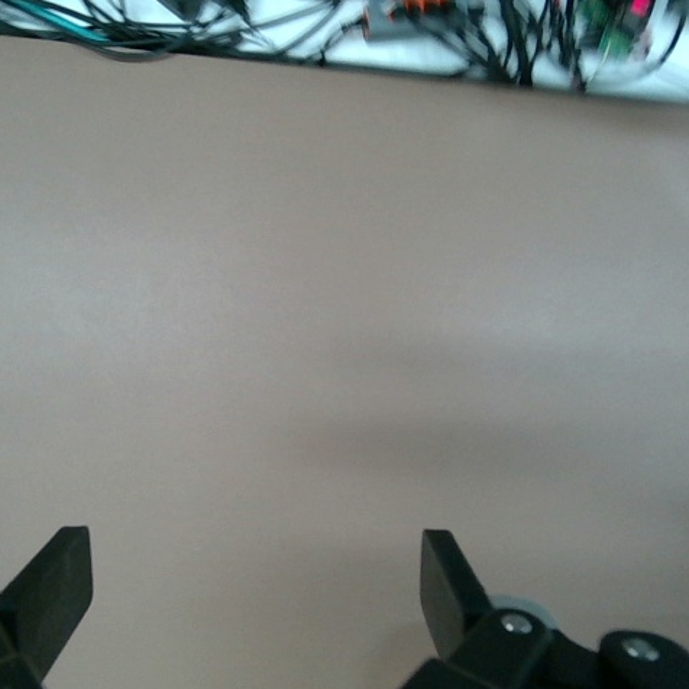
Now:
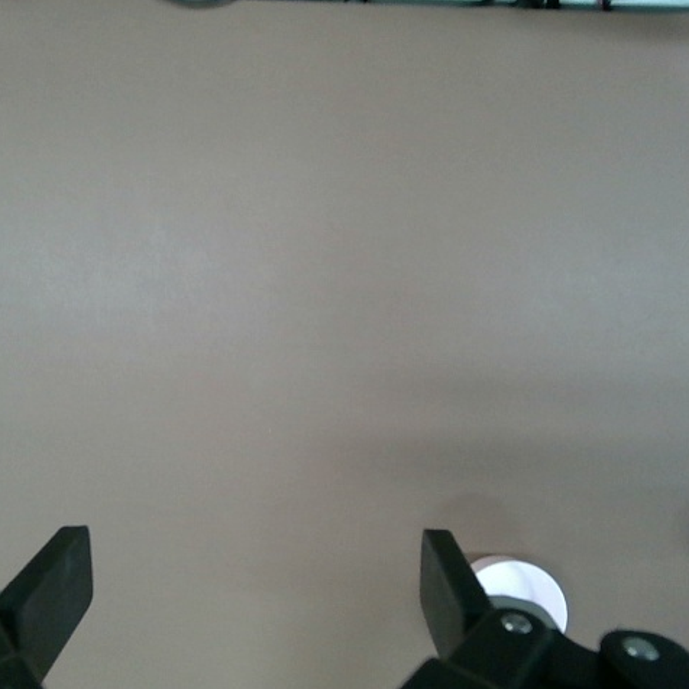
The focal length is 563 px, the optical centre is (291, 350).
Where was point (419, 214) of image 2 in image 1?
[374, 308]
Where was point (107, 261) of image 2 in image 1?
[10, 345]
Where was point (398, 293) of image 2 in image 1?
[348, 395]
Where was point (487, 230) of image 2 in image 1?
[448, 329]
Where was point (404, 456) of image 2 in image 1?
[347, 578]
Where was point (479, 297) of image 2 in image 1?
[437, 403]
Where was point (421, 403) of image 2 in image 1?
[369, 519]
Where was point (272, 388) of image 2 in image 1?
[200, 499]
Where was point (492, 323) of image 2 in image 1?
[450, 432]
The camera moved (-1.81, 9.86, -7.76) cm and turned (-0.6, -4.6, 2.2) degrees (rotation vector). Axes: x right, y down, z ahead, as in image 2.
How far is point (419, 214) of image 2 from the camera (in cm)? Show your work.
In image 1: (374, 308)
Lens distortion: small
Without the rotation = (374, 308) rotated by (0.6, 4.6, -2.2) degrees = (419, 297)
Shift in y = 297 - 214 = 83 px
Pixels from centre = 297 - 350 = -53 px
Depth = (focal length × move down - pixels from centre × move ahead) / shift = (563 × 9.86 - (-53) × (-7.76)) / 83 = (5551.18 - 411.28) / 83 = 5139.9 / 83 = 61.9 cm
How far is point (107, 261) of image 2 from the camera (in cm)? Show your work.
In image 1: (10, 345)
Lens distortion: small
Without the rotation = (10, 345) rotated by (0.6, 4.6, -2.2) degrees = (64, 349)
Shift in y = 349 - 261 = 88 px
Pixels from centre = 349 - 350 = -1 px
Depth = (focal length × move down - pixels from centre × move ahead) / shift = (563 × 9.86 - (-1) × (-7.76)) / 88 = (5551.18 - 7.76) / 88 = 5543.42 / 88 = 63.0 cm
